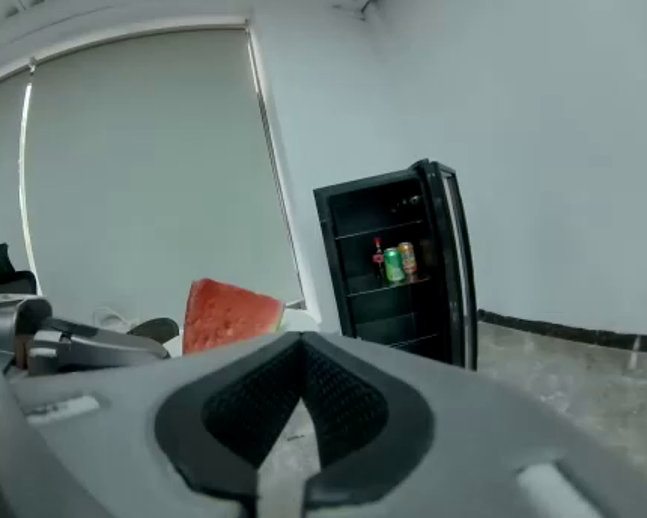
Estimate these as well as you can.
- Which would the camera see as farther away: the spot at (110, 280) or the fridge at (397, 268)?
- the spot at (110, 280)
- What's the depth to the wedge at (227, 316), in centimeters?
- ~16.0 cm
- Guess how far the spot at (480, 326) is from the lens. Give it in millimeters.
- ~1470 mm
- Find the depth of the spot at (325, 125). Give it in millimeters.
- ~1215 mm
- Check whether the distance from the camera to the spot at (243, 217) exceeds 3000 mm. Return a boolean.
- false
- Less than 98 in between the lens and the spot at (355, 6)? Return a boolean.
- true
